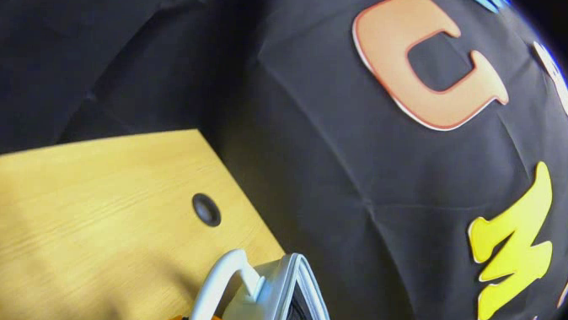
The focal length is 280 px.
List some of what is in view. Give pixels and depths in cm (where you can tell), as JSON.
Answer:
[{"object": "suitcase", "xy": [291, 309]}, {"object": "tabletop", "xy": [0, 258], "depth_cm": 8.6}]

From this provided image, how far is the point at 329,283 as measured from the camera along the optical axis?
1.602 ft

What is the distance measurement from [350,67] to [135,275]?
1.462ft

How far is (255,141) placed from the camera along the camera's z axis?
0.47 metres

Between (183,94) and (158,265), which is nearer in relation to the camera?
(158,265)

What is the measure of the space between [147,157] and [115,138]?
2.02 inches

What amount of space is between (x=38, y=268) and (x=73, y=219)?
6.0 cm

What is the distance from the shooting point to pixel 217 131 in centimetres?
48.7

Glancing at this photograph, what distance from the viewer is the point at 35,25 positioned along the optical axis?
26.7 cm

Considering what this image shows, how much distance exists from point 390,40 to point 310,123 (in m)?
0.23

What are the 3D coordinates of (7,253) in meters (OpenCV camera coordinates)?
(-0.173, 0.062, 0.093)

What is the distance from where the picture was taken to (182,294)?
0.701ft

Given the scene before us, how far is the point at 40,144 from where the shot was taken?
42.5cm

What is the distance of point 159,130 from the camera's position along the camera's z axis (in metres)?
0.50

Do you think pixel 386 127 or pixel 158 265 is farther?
pixel 386 127

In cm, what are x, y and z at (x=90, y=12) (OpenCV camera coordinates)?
(-29.1, -31.9, 31.6)

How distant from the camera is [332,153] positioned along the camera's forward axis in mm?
449

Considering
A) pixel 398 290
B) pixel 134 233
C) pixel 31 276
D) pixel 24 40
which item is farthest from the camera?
pixel 398 290
